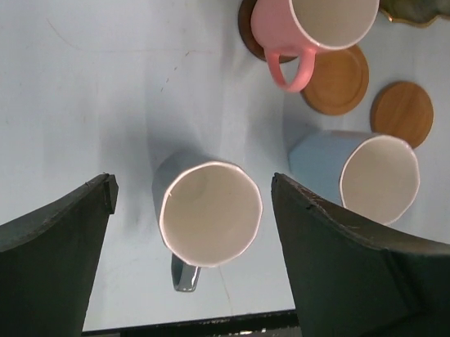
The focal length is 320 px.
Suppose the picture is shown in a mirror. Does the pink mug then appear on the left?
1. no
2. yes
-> 2.
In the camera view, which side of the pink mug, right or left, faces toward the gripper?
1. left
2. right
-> 1.
